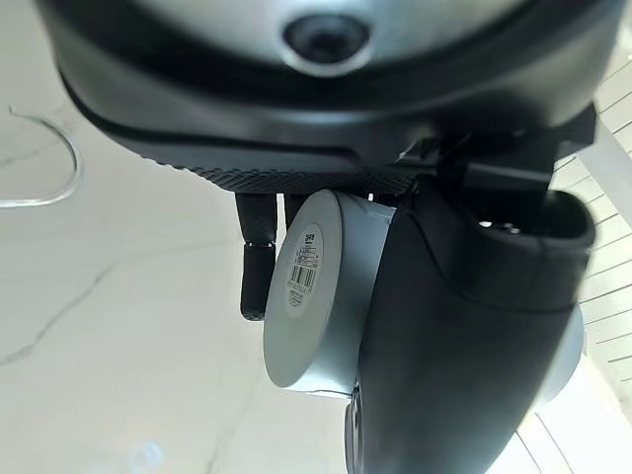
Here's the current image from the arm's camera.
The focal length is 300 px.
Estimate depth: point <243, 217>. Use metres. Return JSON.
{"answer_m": 0.145}

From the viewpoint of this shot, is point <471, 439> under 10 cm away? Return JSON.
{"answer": true}

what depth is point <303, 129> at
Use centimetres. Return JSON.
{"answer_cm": 5.0}

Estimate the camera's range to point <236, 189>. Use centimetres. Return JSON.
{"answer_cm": 11.0}

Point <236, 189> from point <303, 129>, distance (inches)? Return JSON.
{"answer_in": 2.7}

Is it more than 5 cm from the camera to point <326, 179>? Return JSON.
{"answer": true}

